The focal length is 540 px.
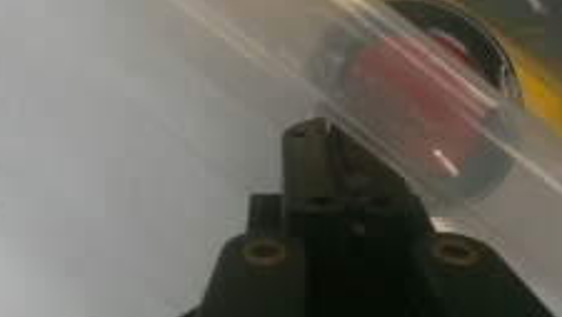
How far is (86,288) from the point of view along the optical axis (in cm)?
15.4

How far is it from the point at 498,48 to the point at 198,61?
90 millimetres

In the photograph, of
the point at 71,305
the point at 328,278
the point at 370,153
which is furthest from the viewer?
the point at 71,305

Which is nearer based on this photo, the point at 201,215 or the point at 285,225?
the point at 285,225

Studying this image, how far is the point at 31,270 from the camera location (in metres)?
0.152

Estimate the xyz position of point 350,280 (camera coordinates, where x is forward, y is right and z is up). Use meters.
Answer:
(0.079, 0.010, -0.018)

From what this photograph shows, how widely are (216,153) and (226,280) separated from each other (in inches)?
4.08

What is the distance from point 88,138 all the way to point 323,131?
3.18 inches

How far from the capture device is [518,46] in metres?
0.163

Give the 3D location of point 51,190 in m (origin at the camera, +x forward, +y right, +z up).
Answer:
(0.158, -0.067, -0.009)

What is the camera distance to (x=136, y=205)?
162 millimetres

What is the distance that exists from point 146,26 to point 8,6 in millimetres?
42

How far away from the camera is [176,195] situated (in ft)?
0.539

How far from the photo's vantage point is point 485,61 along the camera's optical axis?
14.3cm

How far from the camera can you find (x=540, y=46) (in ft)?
0.515

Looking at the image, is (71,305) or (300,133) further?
(71,305)

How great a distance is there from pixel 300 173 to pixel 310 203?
0.011 m

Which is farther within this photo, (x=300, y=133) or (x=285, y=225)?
(x=300, y=133)

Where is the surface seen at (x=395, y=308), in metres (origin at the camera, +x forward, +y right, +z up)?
(0.079, 0.016, -0.021)

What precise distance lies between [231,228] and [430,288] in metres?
0.104

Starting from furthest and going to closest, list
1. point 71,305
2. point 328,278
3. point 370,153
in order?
1. point 71,305
2. point 370,153
3. point 328,278

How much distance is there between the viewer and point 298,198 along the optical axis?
8.4 centimetres

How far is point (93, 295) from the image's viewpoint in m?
0.154
